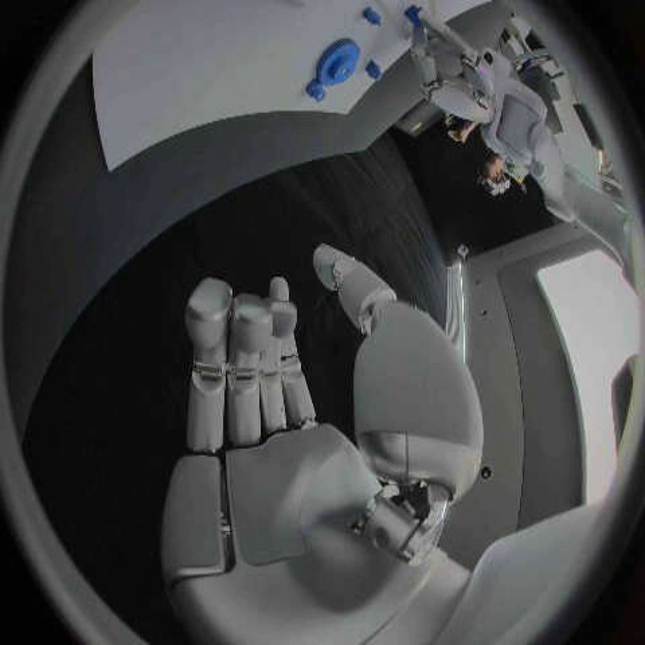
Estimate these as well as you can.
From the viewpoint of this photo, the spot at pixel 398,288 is forty-nine inches away.
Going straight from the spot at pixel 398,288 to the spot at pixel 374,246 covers thirteen inches.
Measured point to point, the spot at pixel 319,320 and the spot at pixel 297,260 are eight inches apart.
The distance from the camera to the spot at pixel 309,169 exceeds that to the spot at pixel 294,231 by six inches.
